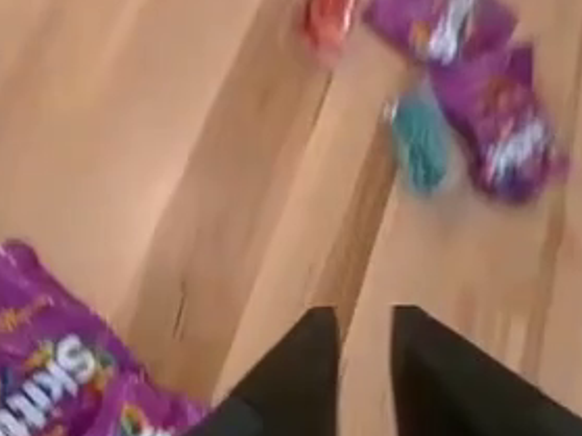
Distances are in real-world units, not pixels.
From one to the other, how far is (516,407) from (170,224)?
20.1cm

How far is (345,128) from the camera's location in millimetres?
303

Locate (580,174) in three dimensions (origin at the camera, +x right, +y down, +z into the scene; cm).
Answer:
(15.6, -2.4, 35.8)

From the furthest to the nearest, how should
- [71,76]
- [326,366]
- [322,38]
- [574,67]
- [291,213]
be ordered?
[574,67] → [322,38] → [291,213] → [71,76] → [326,366]

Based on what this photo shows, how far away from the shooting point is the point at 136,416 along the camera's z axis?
22.7cm

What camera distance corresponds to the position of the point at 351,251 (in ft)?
0.94

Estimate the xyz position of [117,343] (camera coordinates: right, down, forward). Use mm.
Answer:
(-60, 43, 236)

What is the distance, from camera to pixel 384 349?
28.0 centimetres

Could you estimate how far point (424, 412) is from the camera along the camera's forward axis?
0.08m

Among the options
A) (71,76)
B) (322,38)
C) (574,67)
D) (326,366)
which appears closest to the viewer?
(326,366)

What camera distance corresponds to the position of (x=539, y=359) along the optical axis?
312 mm

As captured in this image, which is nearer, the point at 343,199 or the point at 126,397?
the point at 126,397

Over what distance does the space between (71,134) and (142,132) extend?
1.04 inches

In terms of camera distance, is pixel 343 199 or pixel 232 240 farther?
pixel 343 199

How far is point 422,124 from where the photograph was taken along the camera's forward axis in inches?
12.45

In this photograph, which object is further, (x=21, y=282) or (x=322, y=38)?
(x=322, y=38)

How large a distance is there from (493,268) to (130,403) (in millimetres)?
177

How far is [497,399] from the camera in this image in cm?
7.2

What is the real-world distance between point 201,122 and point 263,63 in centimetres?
4.3

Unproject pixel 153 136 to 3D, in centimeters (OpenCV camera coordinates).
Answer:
(-5.3, -3.2, 26.5)

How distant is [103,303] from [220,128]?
0.280 feet

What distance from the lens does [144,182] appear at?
259mm

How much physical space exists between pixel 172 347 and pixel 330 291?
2.73 inches
